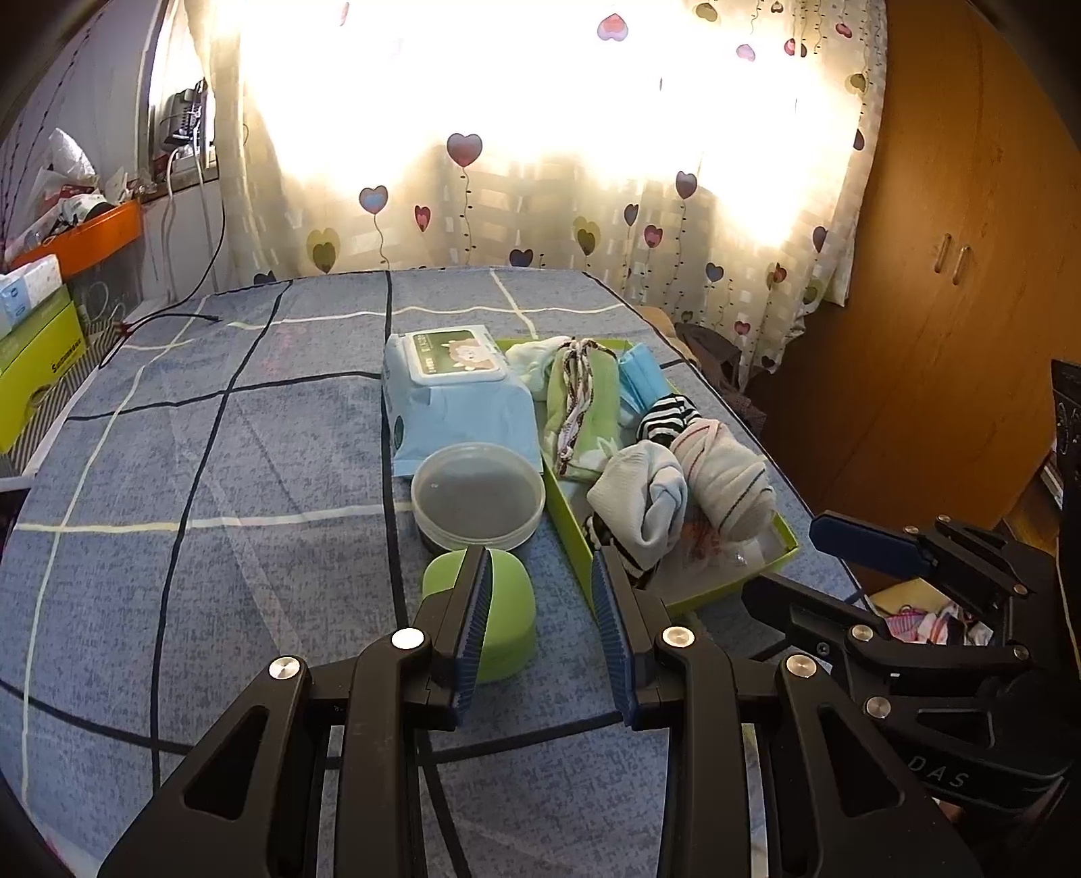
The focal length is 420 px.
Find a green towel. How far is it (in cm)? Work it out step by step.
Location: (594, 440)
Endpoints: (547, 406), (618, 414)
Size in the image = √((618 − 547)² + (414 − 406)²) = 71 px
Physical size ≈ 5.4 cm
Distance = focal length × physical size ÷ size in the image = 420 × 5.4 ÷ 71 = 31.9 cm
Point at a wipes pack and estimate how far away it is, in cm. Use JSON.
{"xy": [452, 388], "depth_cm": 25.3}
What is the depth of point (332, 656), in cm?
18.3
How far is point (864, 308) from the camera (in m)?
0.717
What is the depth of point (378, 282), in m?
0.537
